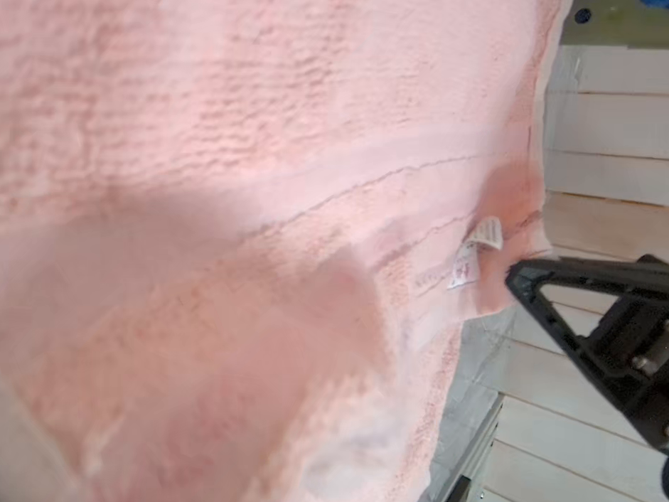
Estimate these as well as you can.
Checking: how far is the spot at pixel 579,478 from my camera right now?
Roughly 78.1cm.
Who's farther from the camera here, the spot at pixel 356,32 or the spot at pixel 651,181?
I'd go with the spot at pixel 651,181.
How far away does the spot at pixel 156,5 sit from the point where this was shot?
Approximately 5.7cm.
